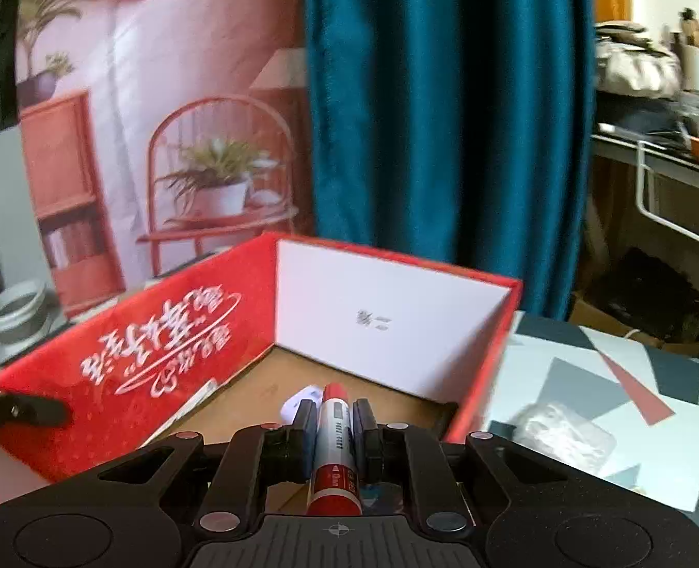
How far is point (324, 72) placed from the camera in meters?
0.483

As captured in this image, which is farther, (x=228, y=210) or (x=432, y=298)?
(x=228, y=210)

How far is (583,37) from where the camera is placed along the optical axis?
454 mm

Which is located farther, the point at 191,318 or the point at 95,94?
the point at 95,94

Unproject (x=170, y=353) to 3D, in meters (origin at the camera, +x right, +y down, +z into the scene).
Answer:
(-0.142, 0.054, 0.280)

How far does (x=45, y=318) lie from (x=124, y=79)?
1.242 m

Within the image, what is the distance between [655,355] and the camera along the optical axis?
15.26 inches

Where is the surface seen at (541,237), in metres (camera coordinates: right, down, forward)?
(0.322, -0.083, 0.592)

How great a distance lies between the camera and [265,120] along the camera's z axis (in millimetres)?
1004

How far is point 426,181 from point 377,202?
9.1cm

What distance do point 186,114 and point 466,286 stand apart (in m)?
0.924

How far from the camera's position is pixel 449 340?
0.300 meters

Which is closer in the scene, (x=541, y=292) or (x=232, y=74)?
(x=541, y=292)

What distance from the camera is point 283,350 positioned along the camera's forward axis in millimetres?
397

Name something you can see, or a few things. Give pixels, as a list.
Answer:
- red marker (334, 453)

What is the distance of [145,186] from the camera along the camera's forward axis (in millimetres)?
918

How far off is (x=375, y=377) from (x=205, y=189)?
2.805 ft

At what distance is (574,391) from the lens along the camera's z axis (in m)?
0.342
